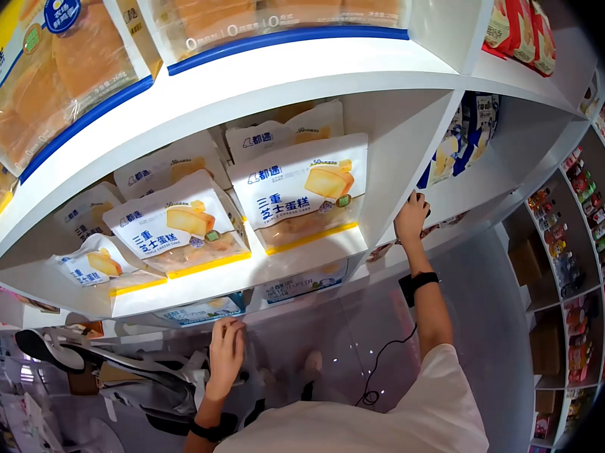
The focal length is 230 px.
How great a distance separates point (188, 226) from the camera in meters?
0.37

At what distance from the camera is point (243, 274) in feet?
1.60

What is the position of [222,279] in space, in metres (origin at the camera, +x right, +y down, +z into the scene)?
(-0.174, 0.117, 0.481)

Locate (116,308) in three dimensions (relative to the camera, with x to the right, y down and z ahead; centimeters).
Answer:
(-48.9, 22.0, 44.4)

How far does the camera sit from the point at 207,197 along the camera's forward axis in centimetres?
33.5

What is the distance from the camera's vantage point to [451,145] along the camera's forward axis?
473 mm

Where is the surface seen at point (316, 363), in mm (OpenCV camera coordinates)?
(92, 800, 1193)

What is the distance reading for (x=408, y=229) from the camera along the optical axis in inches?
18.61

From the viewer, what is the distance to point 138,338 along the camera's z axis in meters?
1.18

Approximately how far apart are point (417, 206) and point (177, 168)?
1.700 feet

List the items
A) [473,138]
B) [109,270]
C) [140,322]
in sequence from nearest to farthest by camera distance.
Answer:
[109,270] → [473,138] → [140,322]

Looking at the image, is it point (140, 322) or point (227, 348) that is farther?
point (140, 322)

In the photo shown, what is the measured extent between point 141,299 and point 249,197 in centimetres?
40.8

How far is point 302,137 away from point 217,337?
15.39 inches

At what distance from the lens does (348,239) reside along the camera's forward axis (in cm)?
51.2

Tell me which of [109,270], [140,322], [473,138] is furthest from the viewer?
[140,322]

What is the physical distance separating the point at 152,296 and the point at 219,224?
0.29 meters

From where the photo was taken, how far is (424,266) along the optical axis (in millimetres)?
417

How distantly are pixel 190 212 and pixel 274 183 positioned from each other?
5.80 inches

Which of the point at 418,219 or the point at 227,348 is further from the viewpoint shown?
the point at 418,219

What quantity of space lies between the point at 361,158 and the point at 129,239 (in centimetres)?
43.6

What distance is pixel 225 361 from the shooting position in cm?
34.1
